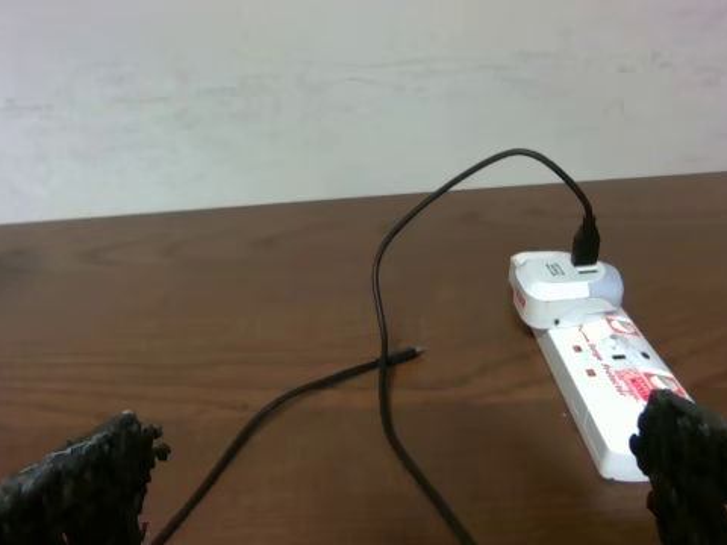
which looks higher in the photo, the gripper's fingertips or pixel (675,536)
the gripper's fingertips
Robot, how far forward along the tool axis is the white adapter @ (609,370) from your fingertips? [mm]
approx. 172 mm
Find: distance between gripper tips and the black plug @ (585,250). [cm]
approx. 28.5 cm
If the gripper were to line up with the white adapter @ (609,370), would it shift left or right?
right
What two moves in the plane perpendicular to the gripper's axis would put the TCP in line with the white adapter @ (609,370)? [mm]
right by 139 mm, then down by 105 mm
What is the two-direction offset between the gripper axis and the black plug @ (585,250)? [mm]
right by 141 mm, then down by 56 mm
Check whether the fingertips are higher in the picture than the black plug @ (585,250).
no
